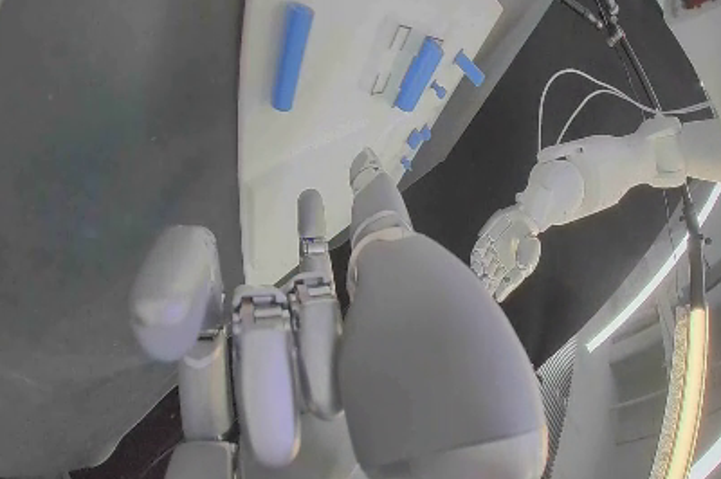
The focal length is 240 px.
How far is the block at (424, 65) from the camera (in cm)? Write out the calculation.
True size ≈ 6.1 cm
Endpoints: (400, 108), (438, 41)
Apparent size = √((438 − 400)² + (108 − 41)²) = 77 px
Distance = focal length × true size ÷ apparent size = 240 × 6.1 ÷ 77 = 19.0 cm
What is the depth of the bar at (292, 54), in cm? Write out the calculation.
True size ≈ 4.9 cm
Endpoints: (283, 111), (301, 4)
Apparent size = √((301 − 283)² + (111 − 4)²) = 109 px
Distance = focal length × true size ÷ apparent size = 240 × 4.9 ÷ 109 = 10.8 cm
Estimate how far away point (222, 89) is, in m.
0.104
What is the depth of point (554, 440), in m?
1.245
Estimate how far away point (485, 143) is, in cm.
76.6
